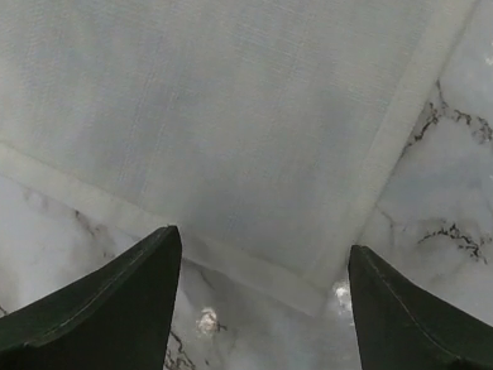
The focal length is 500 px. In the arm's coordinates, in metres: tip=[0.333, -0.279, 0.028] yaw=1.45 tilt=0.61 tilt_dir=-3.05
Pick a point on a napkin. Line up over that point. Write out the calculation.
Napkin: pixel (190, 76)
Spot straight below the gripper: (264, 246)
Offset right in the picture ≈ -0.021 m
Offset up in the picture ≈ 0.053 m
Picture right, in the arm's axes = (cos(yaw), sin(yaw)) = (cos(1.45), sin(1.45)) = (0.121, 0.993)
Picture up, in the arm's axes = (-sin(yaw), cos(yaw)) = (-0.993, 0.121)
Move = offset right * picture right + offset up * picture up = -0.021 * (0.121, 0.993) + 0.053 * (-0.993, 0.121) = (-0.055, -0.014) m
Goal = tip + move = (0.333, -0.279) + (-0.055, -0.014) = (0.278, -0.293) m
Distance to move = sqrt((-0.055)^2 + (-0.014)^2) = 0.057 m
Lined up already (within 0.02 m)? 0.057 >= 0.02, so no
